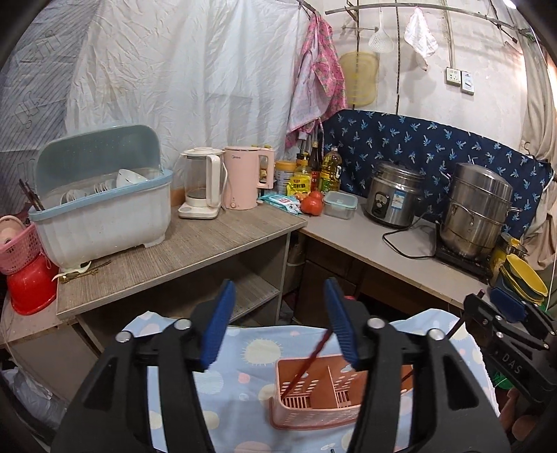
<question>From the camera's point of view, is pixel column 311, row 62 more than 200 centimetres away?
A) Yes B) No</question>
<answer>B</answer>
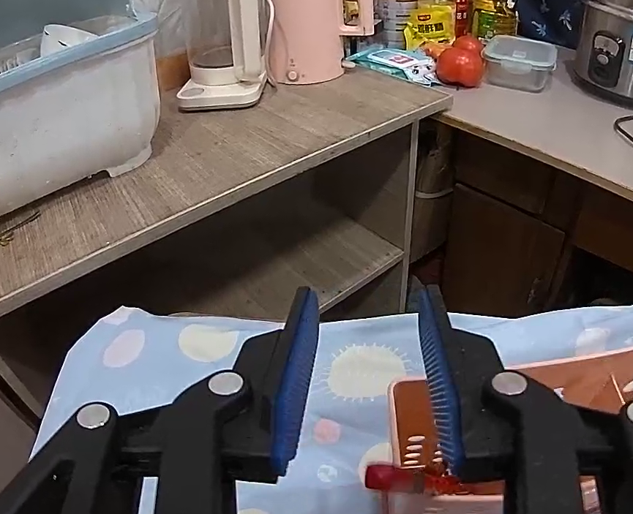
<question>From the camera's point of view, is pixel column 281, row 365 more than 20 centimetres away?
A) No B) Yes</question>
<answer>A</answer>
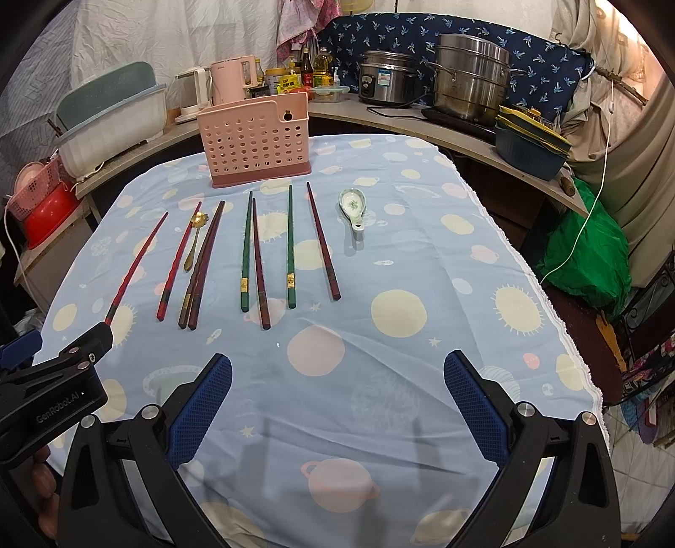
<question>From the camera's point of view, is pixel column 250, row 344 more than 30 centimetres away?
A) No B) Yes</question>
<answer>A</answer>
